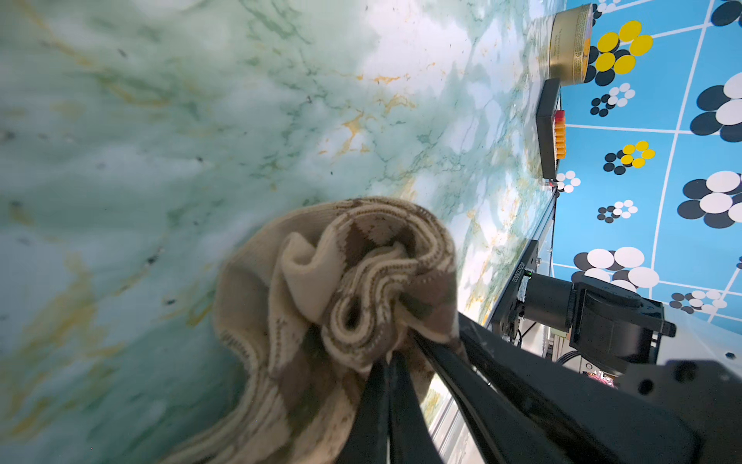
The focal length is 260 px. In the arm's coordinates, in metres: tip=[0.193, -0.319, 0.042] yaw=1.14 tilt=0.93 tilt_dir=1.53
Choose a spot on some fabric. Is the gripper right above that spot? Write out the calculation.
Fabric: pixel (356, 303)
Spot straight below the gripper: (329, 333)
Offset right in the picture ≈ -0.013 m, after correcting for the viewing angle (in raw pixels, the point is right of the landing spot)
Offset up in the picture ≈ 0.027 m
Picture right, in the arm's axes = (cos(yaw), sin(yaw)) = (cos(1.14), sin(1.14)) = (0.418, 0.909)
Picture up, in the arm's axes = (-sin(yaw), cos(yaw)) = (-0.909, 0.418)
Move = offset right · picture right + offset up · picture up = -0.013 · (0.418, 0.909) + 0.027 · (-0.909, 0.418) = (-0.030, -0.001) m
Goal = tip + move = (0.193, -0.319) + (-0.030, -0.001) = (0.163, -0.320) m
Distance to move = √((-0.030)² + (-0.001)²) = 0.030 m
Lined up (within 0.02 m)? 0.030 ≥ 0.02, so no
